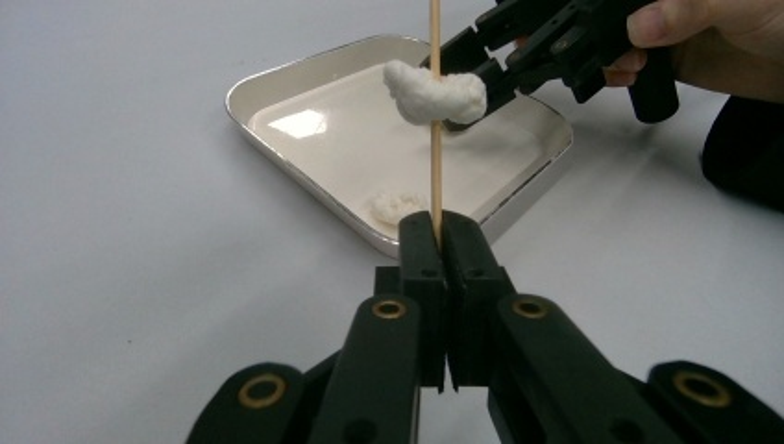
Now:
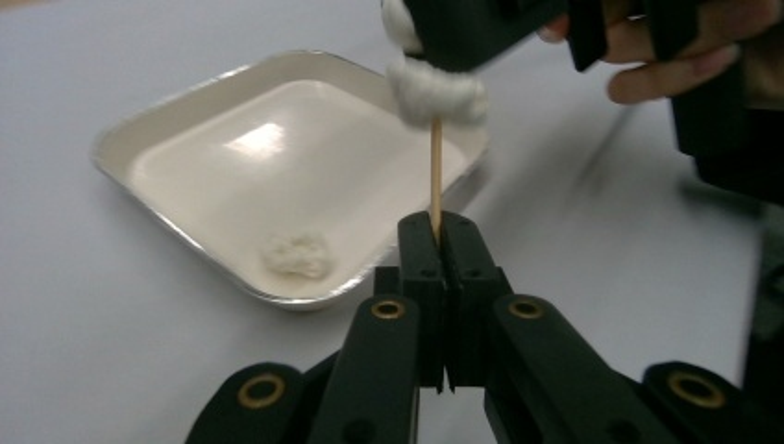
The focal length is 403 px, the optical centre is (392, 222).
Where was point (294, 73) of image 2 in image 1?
[391, 53]
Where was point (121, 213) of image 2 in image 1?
[249, 157]
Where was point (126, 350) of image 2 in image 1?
[268, 269]
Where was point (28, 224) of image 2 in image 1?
[173, 158]
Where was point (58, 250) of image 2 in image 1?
[200, 182]
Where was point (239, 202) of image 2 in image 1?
[351, 160]
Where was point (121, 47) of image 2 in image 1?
[230, 15]
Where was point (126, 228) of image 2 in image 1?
[255, 170]
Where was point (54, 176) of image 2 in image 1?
[188, 120]
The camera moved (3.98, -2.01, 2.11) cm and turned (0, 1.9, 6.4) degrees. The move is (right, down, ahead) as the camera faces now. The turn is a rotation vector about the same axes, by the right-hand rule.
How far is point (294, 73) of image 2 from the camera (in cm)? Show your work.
Match in image 1: (391, 53)
Lens distortion: small
Without the rotation = (391, 53) rotated by (0, -1.9, -6.4) degrees = (359, 55)
Parallax in x = 359 - 294 = 65 px
Pixels from centre = 359 - 392 = -33 px
Depth = (focal length * move right - pixels from centre * move ahead) / parallax = (403 * 3.98 - (-33) * 2.11) / 65 = (1603.94 - (-69.63)) / 65 = 1673.57 / 65 = 25.7 cm
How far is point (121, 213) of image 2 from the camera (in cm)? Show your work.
Match in image 1: (249, 157)
Lens distortion: small
Without the rotation = (249, 157) rotated by (0, -1.9, -6.4) degrees = (227, 173)
Parallax in x = 227 - 121 = 106 px
Pixels from centre = 227 - 392 = -165 px
Depth = (focal length * move right - pixels from centre * move ahead) / parallax = (403 * 3.98 - (-165) * 2.11) / 106 = (1603.94 - (-348.15)) / 106 = 1952.09 / 106 = 18.4 cm
